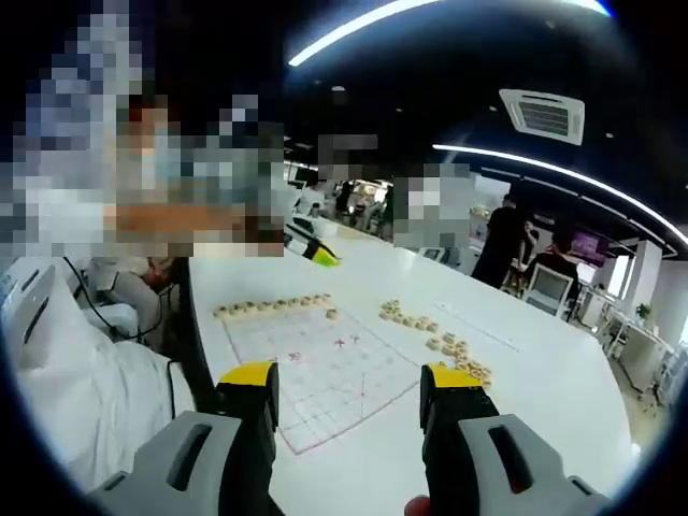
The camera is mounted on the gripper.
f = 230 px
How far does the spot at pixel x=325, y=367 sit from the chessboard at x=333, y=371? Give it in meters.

0.014 m

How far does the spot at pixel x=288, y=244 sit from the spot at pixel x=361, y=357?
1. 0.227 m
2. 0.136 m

1

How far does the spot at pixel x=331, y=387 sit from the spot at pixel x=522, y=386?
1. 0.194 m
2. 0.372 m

2

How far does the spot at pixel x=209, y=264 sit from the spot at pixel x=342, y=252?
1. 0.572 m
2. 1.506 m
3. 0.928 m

1

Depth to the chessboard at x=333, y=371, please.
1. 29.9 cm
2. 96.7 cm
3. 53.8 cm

1

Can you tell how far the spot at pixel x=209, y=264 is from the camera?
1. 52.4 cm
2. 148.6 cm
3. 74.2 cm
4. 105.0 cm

1

